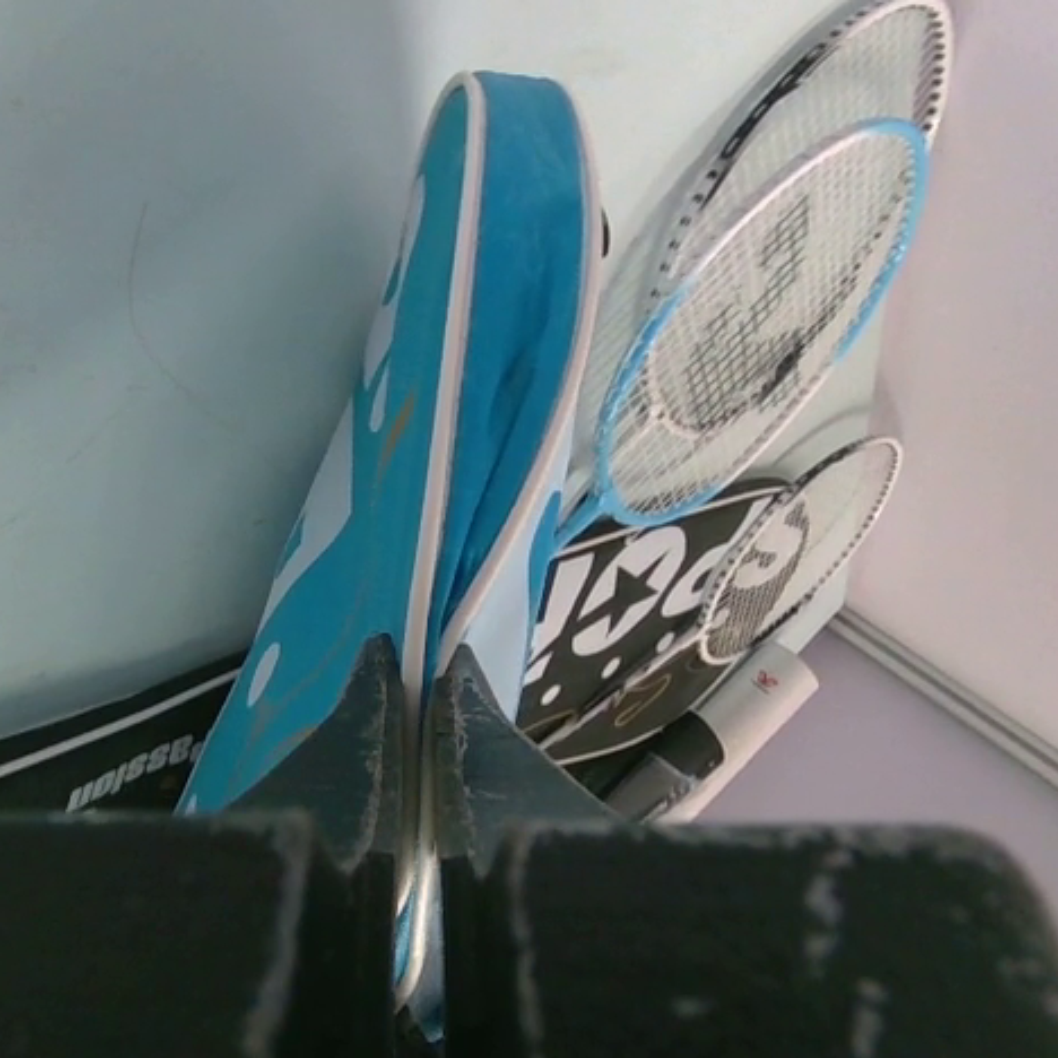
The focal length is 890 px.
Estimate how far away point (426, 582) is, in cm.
12.5
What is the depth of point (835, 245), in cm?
46.9
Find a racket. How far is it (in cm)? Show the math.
Location: (801, 541)
Edges: (596, 756), (895, 441)
Size in pixels = √((895 − 596)² + (756 − 441)²) = 434 px
Physical size ≈ 34.6 cm
Distance from the camera = focal length × physical size / size in pixels = 890 × 34.6 / 434 = 71.0 cm
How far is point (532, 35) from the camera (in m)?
0.292
